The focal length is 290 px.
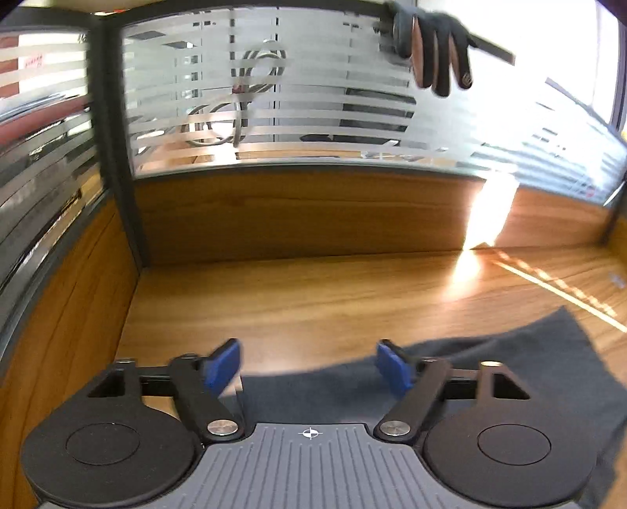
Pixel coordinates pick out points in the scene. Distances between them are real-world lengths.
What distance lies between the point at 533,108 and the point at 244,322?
0.540 m

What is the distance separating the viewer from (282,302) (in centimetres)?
34.1

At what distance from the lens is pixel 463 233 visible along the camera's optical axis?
44.9 cm

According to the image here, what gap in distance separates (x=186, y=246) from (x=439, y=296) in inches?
13.53

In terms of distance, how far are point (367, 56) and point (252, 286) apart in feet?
1.030

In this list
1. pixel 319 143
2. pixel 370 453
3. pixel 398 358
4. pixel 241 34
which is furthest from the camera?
pixel 319 143

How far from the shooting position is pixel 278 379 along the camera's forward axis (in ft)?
0.644

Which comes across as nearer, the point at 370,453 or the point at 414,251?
the point at 370,453

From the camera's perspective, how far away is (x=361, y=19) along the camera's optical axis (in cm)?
24.5

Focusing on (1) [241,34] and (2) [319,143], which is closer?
(1) [241,34]

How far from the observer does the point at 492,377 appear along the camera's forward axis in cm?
7.3

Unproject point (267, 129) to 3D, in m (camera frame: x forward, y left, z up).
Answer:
(0.316, 0.053, 0.159)

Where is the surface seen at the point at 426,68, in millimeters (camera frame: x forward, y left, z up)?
(252, -124, 217)

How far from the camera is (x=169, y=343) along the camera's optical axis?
0.911 feet

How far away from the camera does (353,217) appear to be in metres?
0.394

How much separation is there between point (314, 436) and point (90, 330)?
0.861 ft

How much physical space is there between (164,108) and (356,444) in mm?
357

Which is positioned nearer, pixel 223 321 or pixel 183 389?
pixel 183 389

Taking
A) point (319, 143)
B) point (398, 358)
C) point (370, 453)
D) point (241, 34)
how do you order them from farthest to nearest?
point (319, 143), point (241, 34), point (398, 358), point (370, 453)

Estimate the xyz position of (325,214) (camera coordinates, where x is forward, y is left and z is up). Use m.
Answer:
(0.383, -0.016, 0.068)

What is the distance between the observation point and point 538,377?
8.88 inches

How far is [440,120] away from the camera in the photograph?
0.337 meters

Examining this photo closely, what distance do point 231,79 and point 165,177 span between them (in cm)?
13.8
